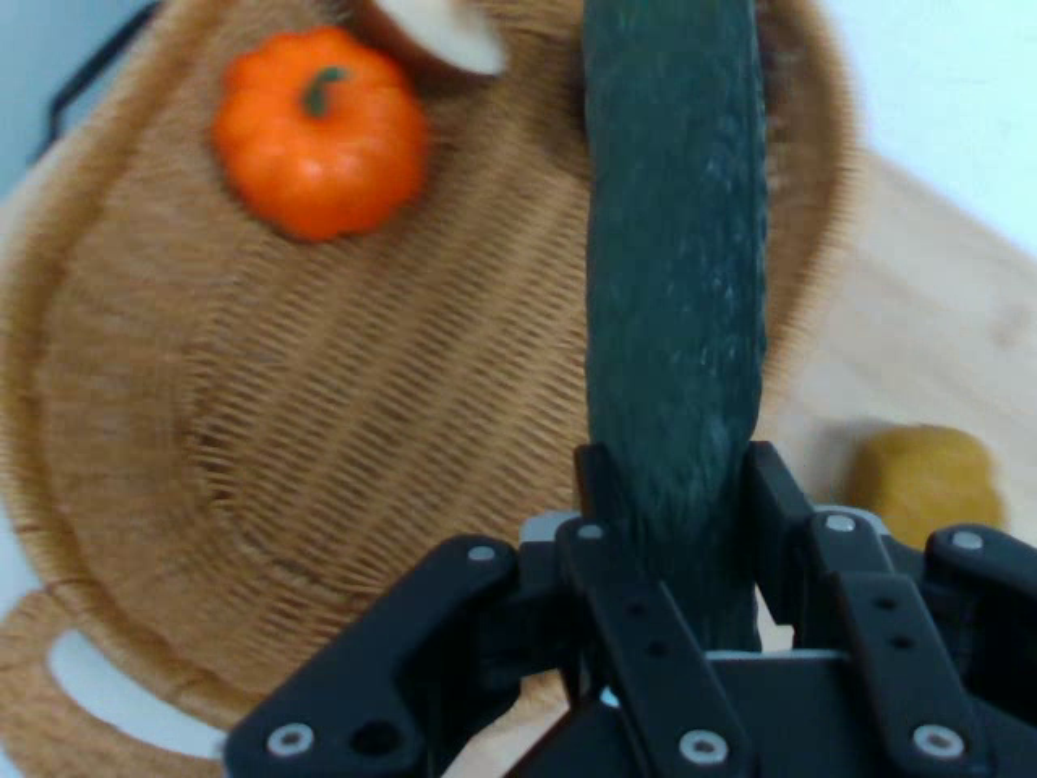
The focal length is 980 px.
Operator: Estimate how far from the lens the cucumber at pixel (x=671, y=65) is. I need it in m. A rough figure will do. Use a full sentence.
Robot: The camera is separated from the cucumber at pixel (x=671, y=65) by 0.18 m.
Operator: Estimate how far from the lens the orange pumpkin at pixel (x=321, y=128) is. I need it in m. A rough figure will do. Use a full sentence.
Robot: The camera is separated from the orange pumpkin at pixel (x=321, y=128) by 0.39 m.
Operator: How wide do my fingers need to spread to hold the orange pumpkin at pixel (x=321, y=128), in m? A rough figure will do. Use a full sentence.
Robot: The real-world width of the orange pumpkin at pixel (x=321, y=128) is close to 0.08 m.
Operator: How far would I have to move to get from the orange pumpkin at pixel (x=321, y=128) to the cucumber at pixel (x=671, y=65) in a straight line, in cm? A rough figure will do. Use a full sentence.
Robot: The actual distance between the orange pumpkin at pixel (x=321, y=128) and the cucumber at pixel (x=671, y=65) is close to 23 cm.
